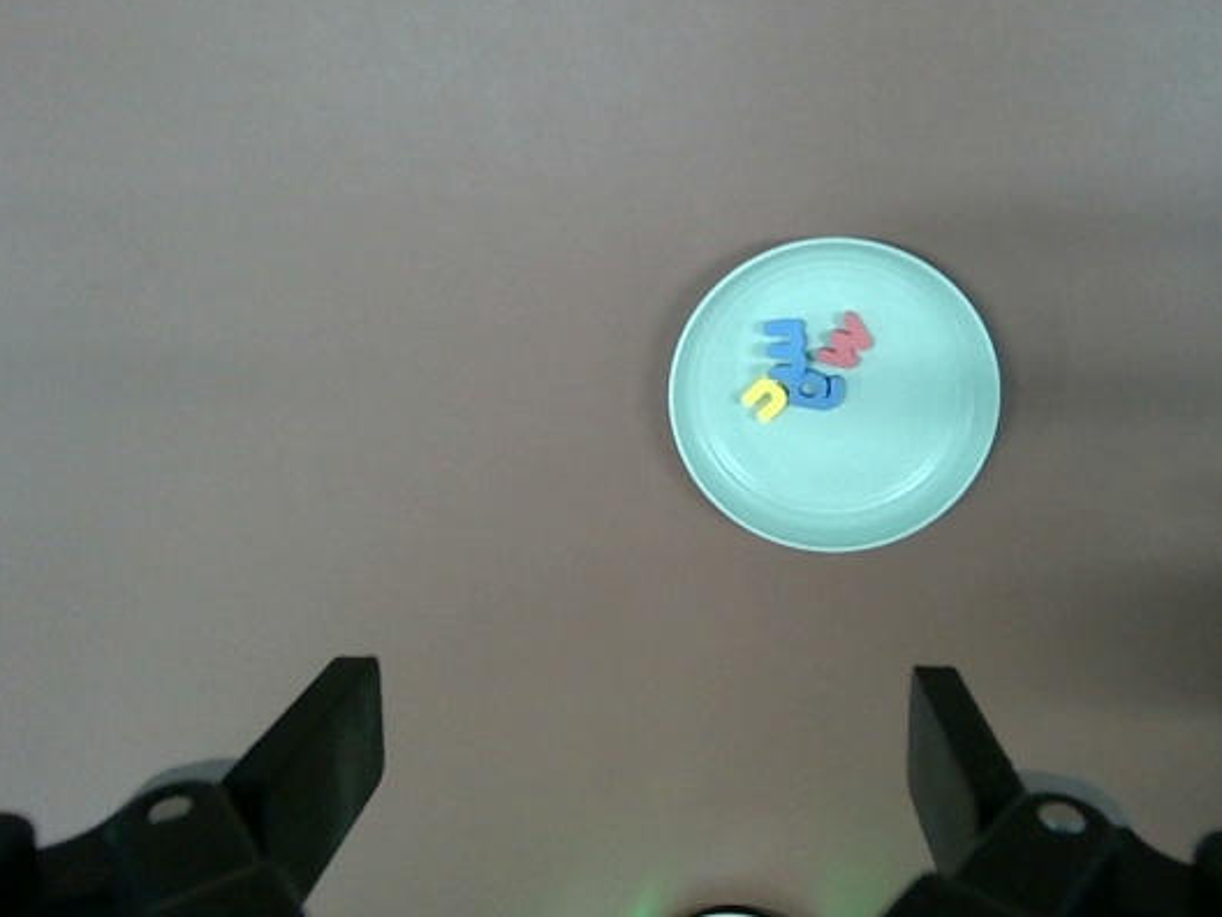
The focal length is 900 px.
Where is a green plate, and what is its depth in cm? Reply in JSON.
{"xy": [859, 475], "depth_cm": 57.5}
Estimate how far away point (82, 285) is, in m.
0.592
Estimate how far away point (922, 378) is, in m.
0.555
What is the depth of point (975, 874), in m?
0.092
